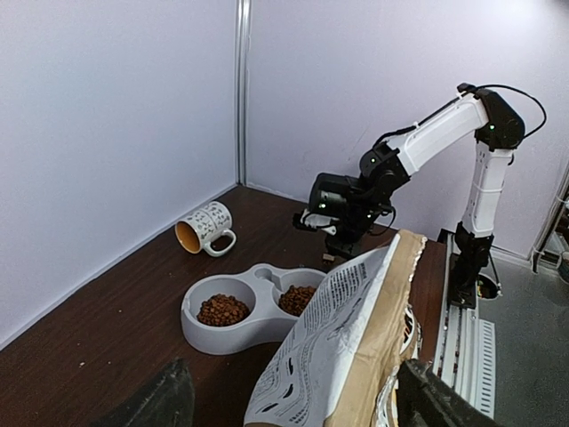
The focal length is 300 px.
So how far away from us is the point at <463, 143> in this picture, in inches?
The point at <463, 143> sits about 27.1 inches away.
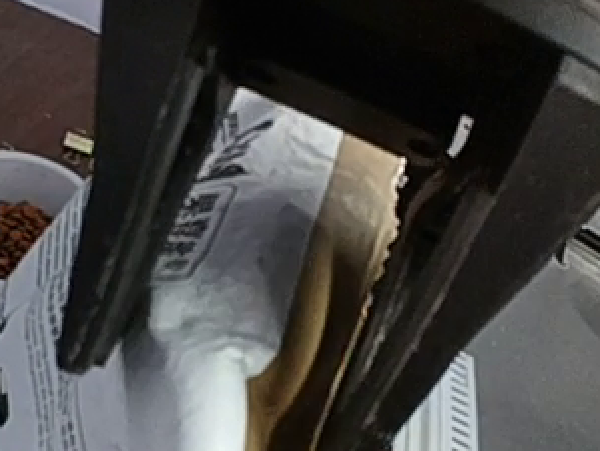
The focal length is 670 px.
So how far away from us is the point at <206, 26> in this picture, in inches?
The point at <206, 26> sits about 4.0 inches away.
